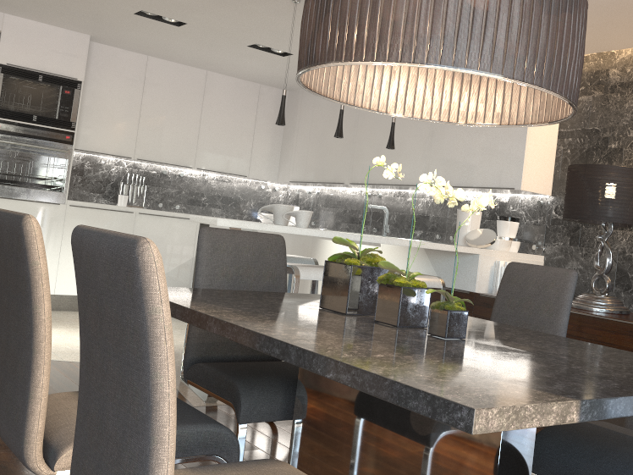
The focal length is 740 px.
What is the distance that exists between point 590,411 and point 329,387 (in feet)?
3.59

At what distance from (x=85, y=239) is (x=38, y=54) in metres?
6.09

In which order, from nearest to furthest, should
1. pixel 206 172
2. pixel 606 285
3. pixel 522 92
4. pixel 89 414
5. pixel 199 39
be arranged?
pixel 89 414 < pixel 522 92 < pixel 606 285 < pixel 199 39 < pixel 206 172

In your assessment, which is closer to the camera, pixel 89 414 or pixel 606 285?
pixel 89 414

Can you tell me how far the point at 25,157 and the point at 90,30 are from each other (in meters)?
1.23

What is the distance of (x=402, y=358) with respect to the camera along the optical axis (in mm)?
1545

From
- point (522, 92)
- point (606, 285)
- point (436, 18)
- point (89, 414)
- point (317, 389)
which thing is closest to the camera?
point (89, 414)

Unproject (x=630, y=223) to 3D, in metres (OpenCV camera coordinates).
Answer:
(1.95, -0.08, 4.42)

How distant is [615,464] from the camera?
6.40ft

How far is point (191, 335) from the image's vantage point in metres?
2.87

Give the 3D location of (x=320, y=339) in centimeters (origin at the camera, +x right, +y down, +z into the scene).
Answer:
(1, 23, 171)

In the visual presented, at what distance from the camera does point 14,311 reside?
186 cm

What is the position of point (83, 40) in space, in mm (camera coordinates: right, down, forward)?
(-2065, -1778, 7051)

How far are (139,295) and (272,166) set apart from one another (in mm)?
7329

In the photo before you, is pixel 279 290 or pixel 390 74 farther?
pixel 279 290

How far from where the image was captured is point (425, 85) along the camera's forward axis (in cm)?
196

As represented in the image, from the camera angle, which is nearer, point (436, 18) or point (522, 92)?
point (436, 18)

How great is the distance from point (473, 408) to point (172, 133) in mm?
7006

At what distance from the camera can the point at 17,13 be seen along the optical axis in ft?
21.8

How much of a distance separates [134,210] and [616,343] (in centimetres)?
481

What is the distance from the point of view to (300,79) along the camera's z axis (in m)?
2.12

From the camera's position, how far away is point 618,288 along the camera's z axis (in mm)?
4967

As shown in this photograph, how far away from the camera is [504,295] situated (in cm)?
297
